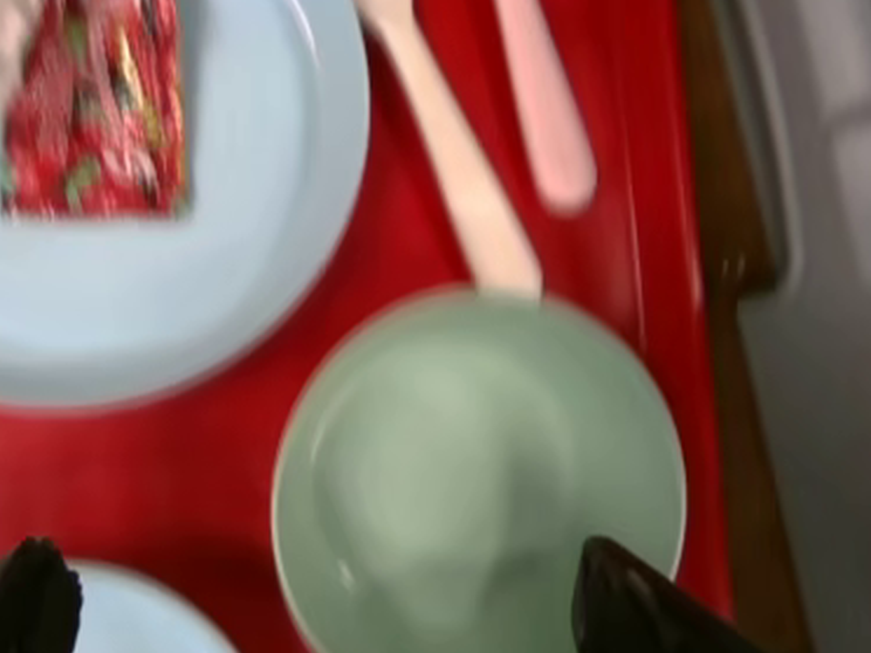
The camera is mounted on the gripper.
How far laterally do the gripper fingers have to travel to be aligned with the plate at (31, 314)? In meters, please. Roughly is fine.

left 0.09

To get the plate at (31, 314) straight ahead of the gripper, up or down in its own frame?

down

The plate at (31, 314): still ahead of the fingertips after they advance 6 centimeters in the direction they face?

yes

